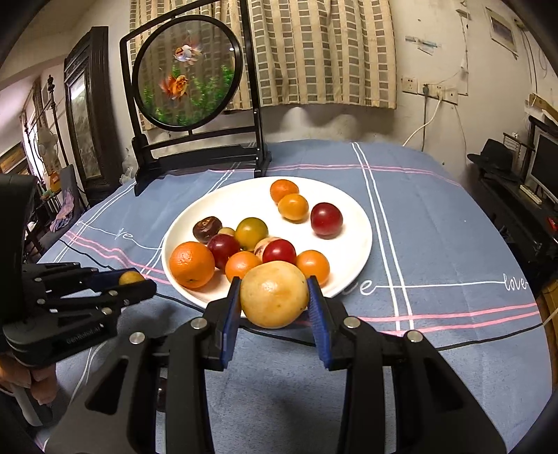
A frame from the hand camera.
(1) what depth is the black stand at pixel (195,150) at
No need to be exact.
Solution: 19 inches
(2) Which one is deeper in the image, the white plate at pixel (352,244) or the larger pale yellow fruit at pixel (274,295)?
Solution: the white plate
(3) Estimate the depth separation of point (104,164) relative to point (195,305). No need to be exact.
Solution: 37 inches
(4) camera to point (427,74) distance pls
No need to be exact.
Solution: 26 inches
